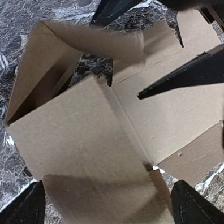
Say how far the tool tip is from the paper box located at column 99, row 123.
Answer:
The gap is 3.8 cm.
